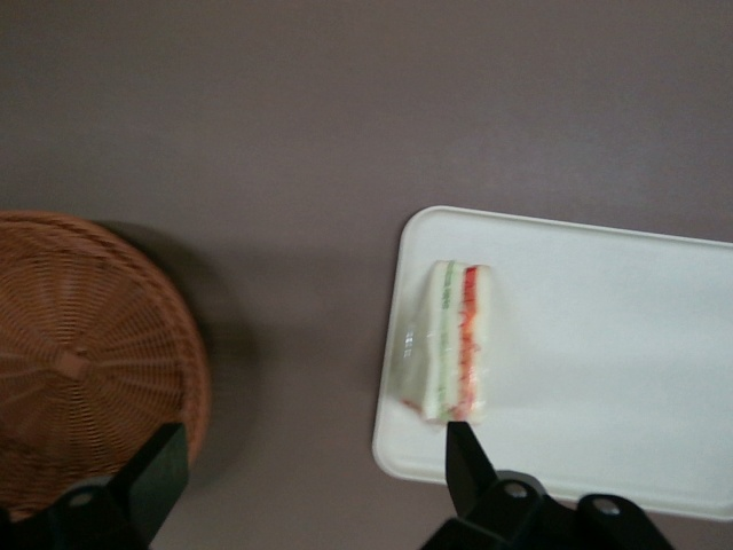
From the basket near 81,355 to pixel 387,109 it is 37.1 cm.
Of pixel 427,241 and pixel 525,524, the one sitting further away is pixel 427,241.
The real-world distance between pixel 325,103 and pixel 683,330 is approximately 38.8 cm.
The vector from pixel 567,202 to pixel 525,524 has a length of 35.8 cm.
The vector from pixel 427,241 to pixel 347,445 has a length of 21.7 cm.
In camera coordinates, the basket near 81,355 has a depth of 42.6 cm.
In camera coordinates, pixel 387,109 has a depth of 39.2 cm.
